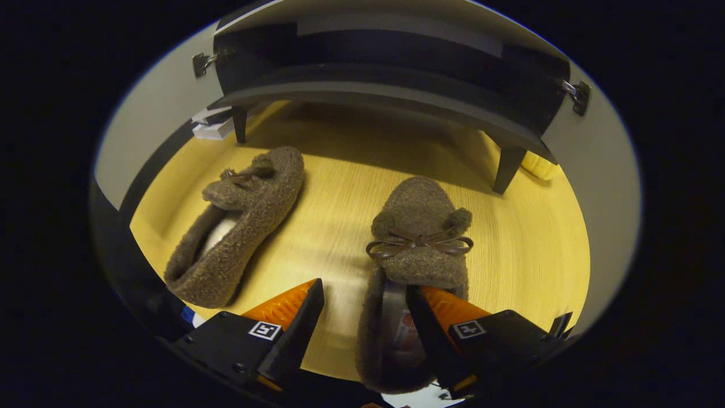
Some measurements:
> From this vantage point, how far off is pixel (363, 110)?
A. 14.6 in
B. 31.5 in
A
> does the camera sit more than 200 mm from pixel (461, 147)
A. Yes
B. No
A
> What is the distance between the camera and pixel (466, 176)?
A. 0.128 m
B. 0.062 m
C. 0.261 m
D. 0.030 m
C
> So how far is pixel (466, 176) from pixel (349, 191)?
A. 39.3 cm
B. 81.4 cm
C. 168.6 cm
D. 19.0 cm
D
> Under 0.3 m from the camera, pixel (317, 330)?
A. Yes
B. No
A
